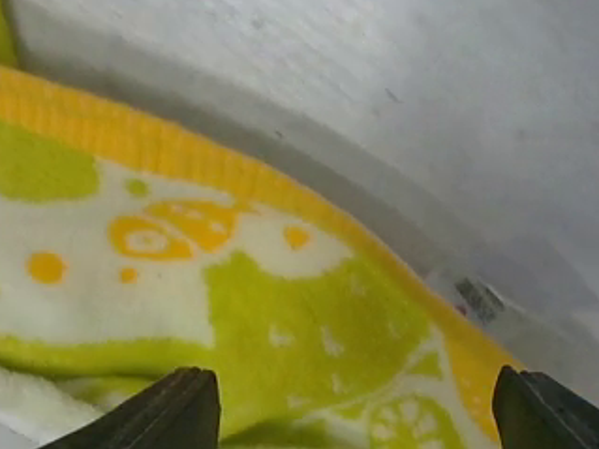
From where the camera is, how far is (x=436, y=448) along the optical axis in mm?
211

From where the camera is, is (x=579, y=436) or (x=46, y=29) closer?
(x=579, y=436)

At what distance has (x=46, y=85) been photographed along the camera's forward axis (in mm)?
193

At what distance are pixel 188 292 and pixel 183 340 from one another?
1.7 centimetres

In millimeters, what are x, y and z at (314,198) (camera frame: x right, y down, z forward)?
(4, -6, 189)

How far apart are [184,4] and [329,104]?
0.044 meters

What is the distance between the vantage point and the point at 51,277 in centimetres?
22.6

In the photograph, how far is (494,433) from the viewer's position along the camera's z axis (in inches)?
7.95

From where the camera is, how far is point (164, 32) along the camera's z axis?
19.7cm

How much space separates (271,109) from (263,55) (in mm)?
14

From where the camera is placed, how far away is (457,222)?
195 millimetres

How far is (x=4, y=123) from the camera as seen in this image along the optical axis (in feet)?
0.658

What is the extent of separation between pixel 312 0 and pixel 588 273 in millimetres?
99

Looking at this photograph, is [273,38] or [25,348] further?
[25,348]

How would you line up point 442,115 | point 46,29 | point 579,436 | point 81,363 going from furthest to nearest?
point 81,363 > point 46,29 > point 442,115 > point 579,436

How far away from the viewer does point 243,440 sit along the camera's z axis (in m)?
0.230

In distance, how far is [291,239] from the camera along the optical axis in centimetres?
20.2

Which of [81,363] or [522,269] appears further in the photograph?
[81,363]

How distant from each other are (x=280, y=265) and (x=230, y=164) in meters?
0.032

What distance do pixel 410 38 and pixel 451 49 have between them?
1.0 cm

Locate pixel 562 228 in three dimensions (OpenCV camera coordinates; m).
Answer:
(0.068, 0.001, 0.186)

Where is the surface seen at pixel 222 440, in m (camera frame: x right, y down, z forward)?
(-0.024, 0.068, 0.230)

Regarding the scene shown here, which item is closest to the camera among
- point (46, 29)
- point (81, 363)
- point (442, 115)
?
point (442, 115)
